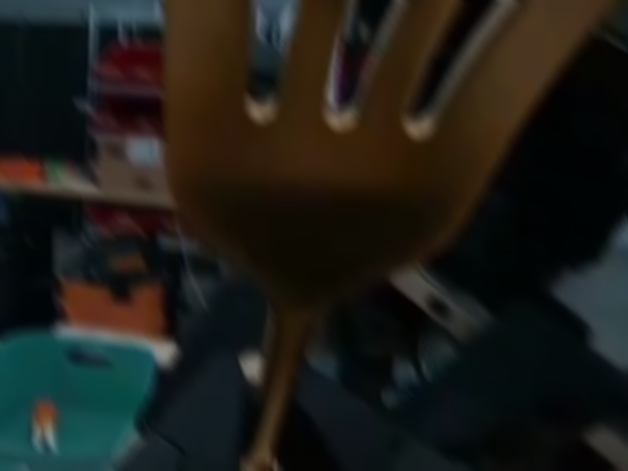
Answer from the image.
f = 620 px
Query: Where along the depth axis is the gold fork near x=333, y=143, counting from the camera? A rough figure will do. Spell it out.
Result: seven centimetres
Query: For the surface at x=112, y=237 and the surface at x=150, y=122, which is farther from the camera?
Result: the surface at x=150, y=122
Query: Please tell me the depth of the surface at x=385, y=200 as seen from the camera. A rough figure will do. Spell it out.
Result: eight centimetres
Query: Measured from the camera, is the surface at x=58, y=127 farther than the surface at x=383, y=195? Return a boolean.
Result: true
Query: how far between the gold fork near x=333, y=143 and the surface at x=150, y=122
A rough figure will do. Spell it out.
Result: three hundred ninety-one centimetres
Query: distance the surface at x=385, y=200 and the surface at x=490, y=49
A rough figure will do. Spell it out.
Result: two centimetres
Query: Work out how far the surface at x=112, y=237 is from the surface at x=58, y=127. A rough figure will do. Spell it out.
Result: one hundred fifty-four centimetres
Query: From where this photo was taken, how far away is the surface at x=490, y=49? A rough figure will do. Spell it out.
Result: seven centimetres
